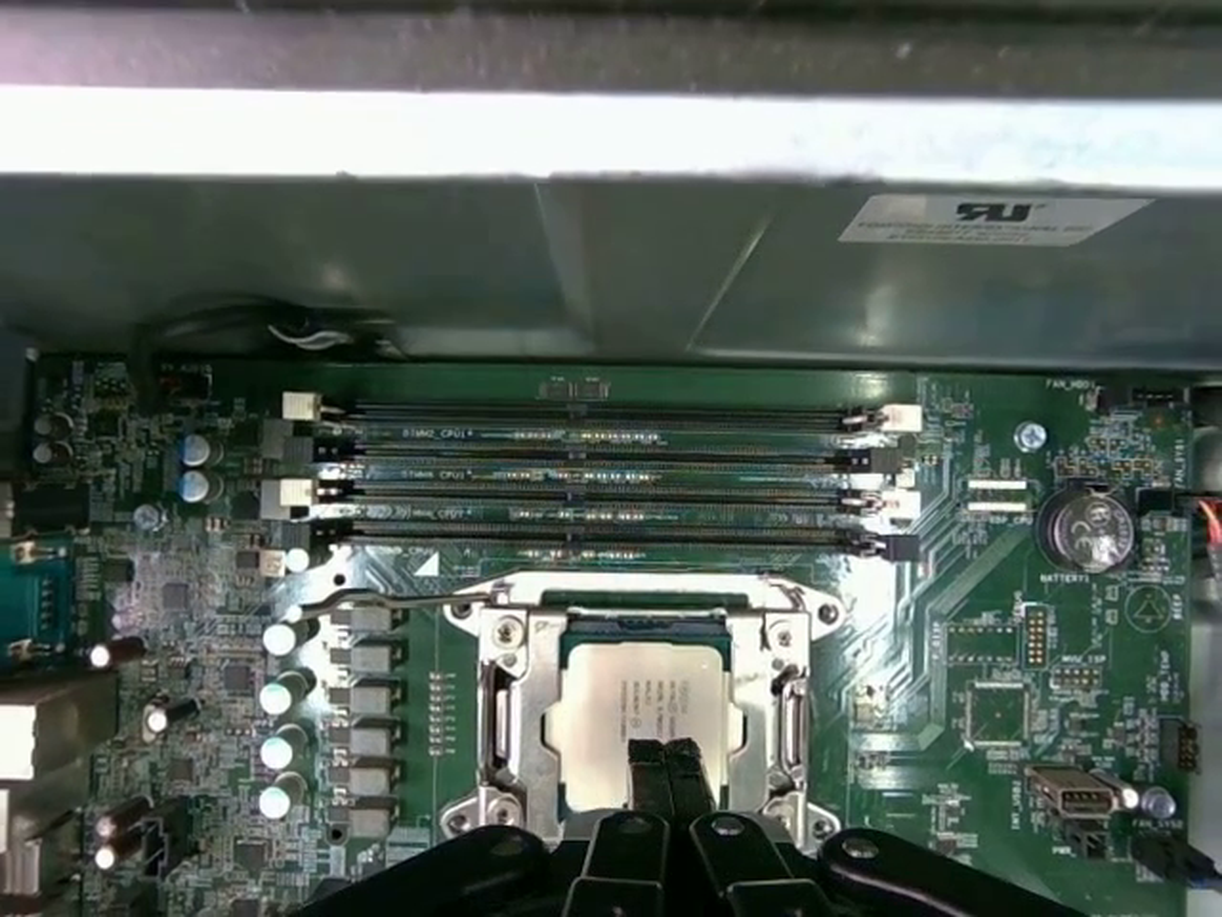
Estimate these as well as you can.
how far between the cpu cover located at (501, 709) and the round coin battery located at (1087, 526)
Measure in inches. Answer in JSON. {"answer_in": 6.1}
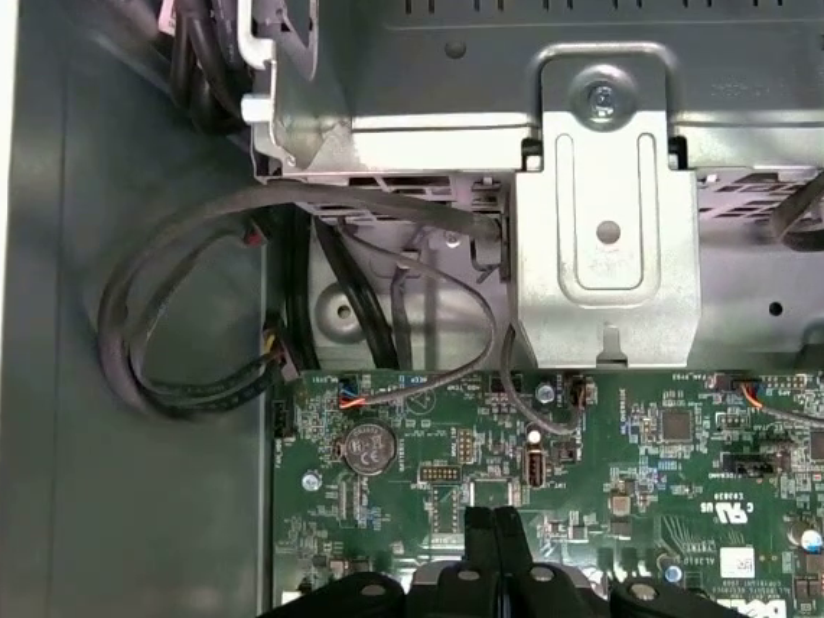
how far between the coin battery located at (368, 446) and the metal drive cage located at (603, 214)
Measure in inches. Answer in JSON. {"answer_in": 5.2}
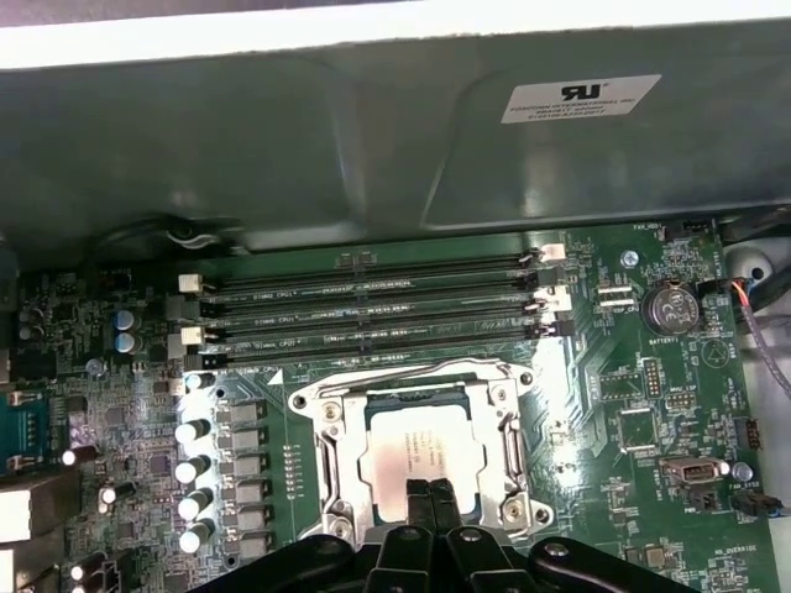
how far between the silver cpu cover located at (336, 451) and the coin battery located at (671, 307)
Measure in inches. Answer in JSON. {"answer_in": 6.0}
